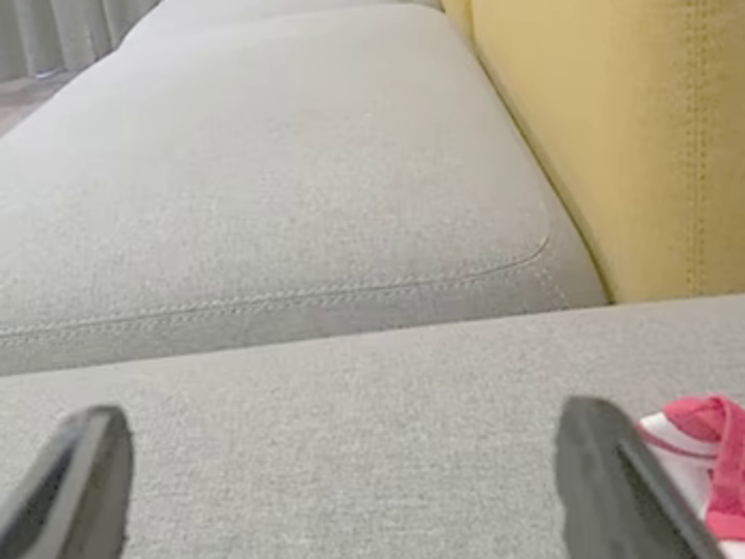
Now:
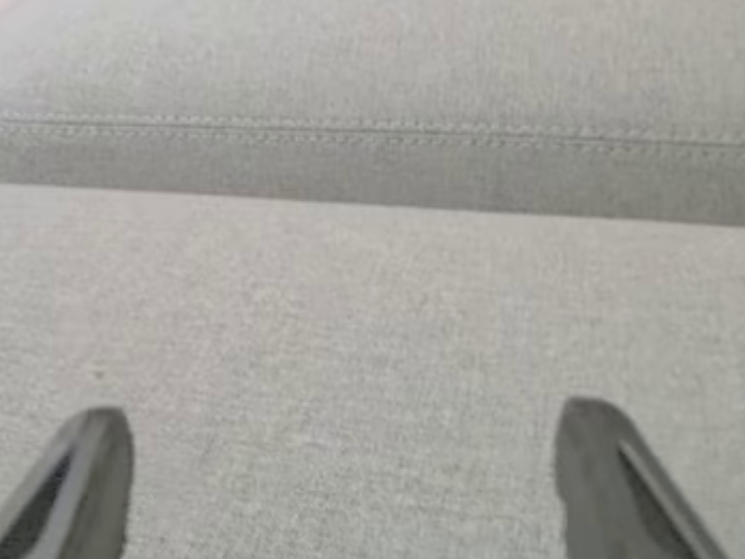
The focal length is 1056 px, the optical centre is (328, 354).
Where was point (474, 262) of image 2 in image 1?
[203, 373]
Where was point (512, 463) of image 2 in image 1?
[215, 464]
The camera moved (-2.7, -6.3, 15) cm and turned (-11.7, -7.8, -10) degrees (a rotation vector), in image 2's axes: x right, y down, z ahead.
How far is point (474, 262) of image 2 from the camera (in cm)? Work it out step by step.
Same point in image 1: (203, 373)
Lens distortion: small
With the camera's turn undone = (203, 373) rotated by (11.7, 7.8, 10) degrees = (364, 147)
Parallax in y = 147 - 262 = -115 px
Pixels from centre = 147 - 354 = -207 px
Depth = (focal length * move down - pixels from centre * move ahead) / parallax = (1056 * (-6.3) - (-207) * 15) / (-115) = (-6652.8 - (-3105)) / (-115) = -3547.8 / (-115) = 30.9 cm
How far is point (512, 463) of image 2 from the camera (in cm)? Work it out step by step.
Same point in image 1: (215, 464)
Lens distortion: small
With the camera's turn undone = (215, 464) rotated by (11.7, 7.8, 10) degrees = (360, 240)
Parallax in y = 240 - 463 = -223 px
Pixels from centre = 240 - 354 = -114 px
Depth = (focal length * move down - pixels from centre * move ahead) / parallax = (1056 * (-6.3) - (-114) * 15) / (-223) = (-6652.8 - (-1710)) / (-223) = -4942.8 / (-223) = 22.2 cm
